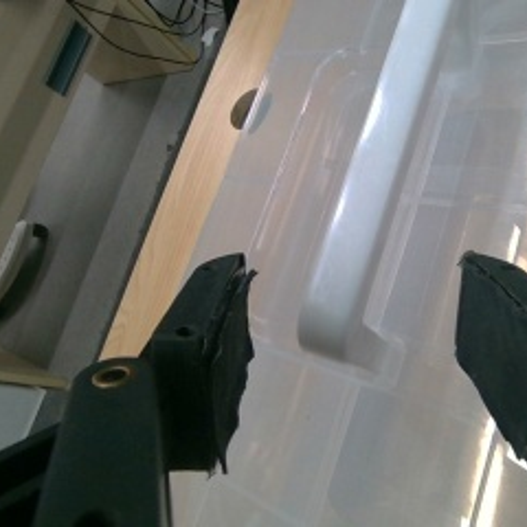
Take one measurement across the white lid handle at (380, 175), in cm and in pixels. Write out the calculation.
Real span ≈ 1.2 cm
Endpoints: (350, 166), (400, 182)
Apparent span = √((400 − 350)² + (182 − 166)²) = 52 px
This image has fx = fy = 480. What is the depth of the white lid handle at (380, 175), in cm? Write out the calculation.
Depth = focal length × real span ÷ apparent span = 480 × 1.2 ÷ 52 = 11.1 cm
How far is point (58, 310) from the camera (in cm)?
161.5
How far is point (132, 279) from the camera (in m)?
0.505
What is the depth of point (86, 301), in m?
1.545
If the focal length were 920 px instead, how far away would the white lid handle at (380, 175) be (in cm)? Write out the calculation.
Depth = focal length × real span ÷ apparent span = 920 × 1.2 ÷ 52 = 21.2 cm
